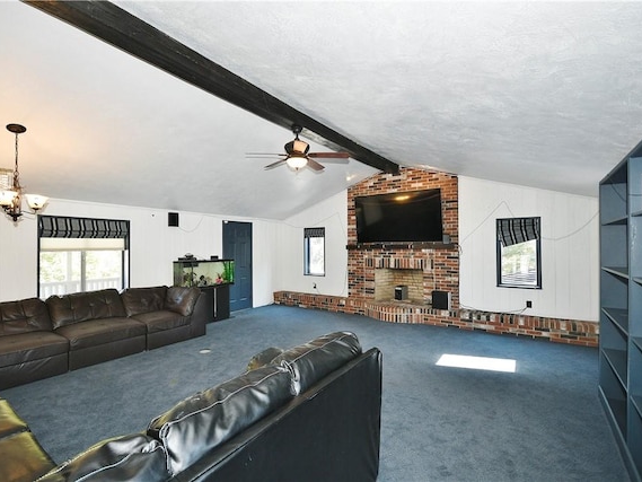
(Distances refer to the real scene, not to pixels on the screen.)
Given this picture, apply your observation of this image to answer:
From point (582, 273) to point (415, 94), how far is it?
15.0 ft

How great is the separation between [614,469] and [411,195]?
5036 millimetres

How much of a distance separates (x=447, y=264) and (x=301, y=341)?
3105mm

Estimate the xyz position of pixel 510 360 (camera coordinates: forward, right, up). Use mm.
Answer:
(4504, 2405, -1521)

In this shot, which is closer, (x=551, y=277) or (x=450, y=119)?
(x=450, y=119)

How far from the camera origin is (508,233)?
598cm

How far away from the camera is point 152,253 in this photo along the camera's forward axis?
6315 millimetres

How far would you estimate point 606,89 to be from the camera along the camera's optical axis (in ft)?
6.29

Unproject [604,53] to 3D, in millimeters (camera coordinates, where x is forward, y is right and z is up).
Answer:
(1600, 1269, 840)

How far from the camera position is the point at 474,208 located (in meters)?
6.31

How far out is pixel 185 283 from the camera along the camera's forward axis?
22.2 ft

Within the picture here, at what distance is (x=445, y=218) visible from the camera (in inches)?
261

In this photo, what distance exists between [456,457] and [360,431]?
0.96 metres

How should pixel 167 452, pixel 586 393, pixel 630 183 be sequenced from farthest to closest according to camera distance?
pixel 586 393 → pixel 630 183 → pixel 167 452

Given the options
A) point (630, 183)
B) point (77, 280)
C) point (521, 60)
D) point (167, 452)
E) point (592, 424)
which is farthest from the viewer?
point (77, 280)

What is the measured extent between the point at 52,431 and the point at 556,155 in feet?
16.6

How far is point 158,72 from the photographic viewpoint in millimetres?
2975

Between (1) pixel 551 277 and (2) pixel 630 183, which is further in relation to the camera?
(1) pixel 551 277

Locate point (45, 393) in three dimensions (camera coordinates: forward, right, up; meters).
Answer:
(3.45, -2.78, -1.54)

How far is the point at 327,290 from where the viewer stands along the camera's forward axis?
812cm

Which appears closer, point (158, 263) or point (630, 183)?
point (630, 183)

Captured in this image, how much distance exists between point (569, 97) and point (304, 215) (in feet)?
21.9

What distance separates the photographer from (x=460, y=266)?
6.46 metres
